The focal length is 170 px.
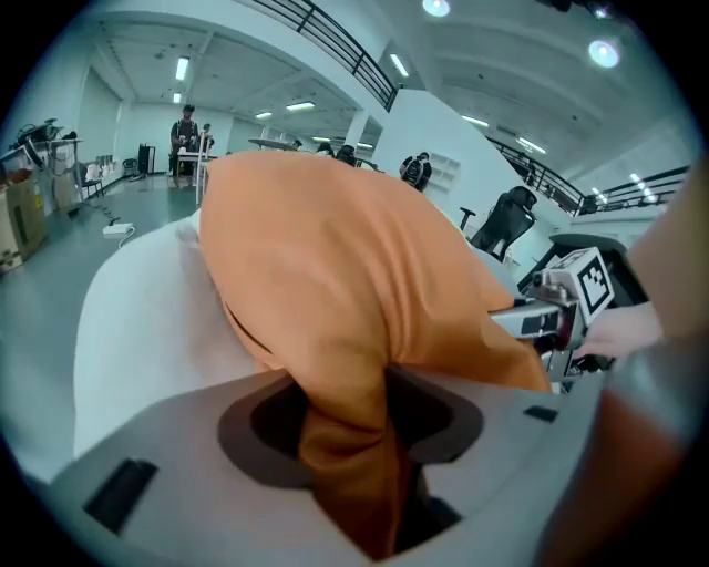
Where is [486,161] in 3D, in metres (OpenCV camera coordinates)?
(2.779, -2.559, 2.466)

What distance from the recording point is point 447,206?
3.175 metres

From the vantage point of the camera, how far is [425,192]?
3313 millimetres

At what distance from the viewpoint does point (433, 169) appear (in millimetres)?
3082

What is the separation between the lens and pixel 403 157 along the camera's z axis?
3355mm

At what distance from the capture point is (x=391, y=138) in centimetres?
338.4

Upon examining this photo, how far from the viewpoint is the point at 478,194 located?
9.133 feet

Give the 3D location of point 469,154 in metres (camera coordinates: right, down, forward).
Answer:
(2.446, -2.740, 2.598)

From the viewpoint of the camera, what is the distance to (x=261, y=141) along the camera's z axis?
1.116m

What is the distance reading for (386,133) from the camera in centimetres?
342.2

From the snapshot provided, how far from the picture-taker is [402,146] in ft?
10.795
